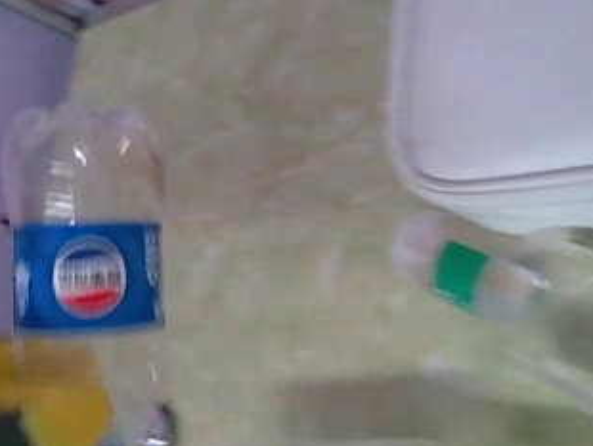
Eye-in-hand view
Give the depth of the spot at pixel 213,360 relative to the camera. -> 51.7 cm
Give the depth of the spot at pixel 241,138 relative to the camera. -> 55.5 cm
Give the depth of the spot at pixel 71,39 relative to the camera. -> 83.5 cm
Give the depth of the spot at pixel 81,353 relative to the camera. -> 26.8 cm
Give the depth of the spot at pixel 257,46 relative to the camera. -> 57.0 cm
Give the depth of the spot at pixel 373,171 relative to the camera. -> 46.2 cm
